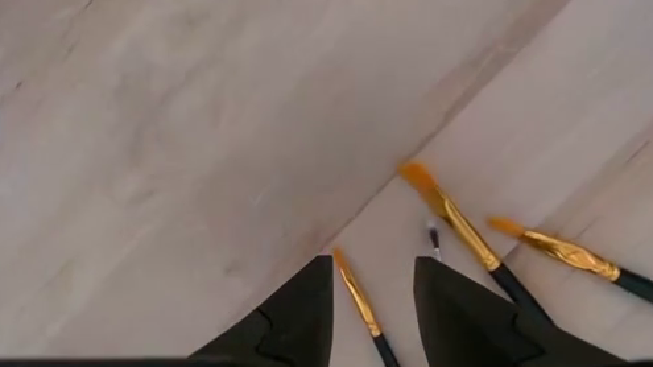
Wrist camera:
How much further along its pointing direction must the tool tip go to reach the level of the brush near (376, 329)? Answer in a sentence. Depth-wise, along the approach, the brush near (376, 329) lies in front of the fingers by 26 millimeters.
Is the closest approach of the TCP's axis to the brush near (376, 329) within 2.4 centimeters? No
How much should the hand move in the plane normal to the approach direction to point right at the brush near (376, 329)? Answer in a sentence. The gripper should go 3 millimeters to the right and 34 millimeters down.
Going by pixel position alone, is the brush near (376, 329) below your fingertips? Yes.
